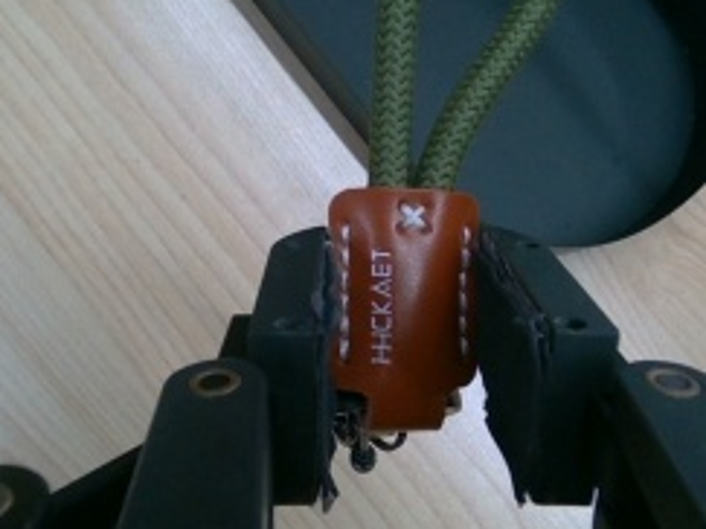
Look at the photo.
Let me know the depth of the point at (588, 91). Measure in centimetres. 27.2
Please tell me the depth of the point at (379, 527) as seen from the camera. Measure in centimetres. 24.5
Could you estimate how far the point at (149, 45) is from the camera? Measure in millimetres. 258
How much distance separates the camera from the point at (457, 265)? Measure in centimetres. 9.5
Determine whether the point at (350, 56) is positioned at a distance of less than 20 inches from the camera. yes
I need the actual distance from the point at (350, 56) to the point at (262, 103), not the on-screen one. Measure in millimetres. 43
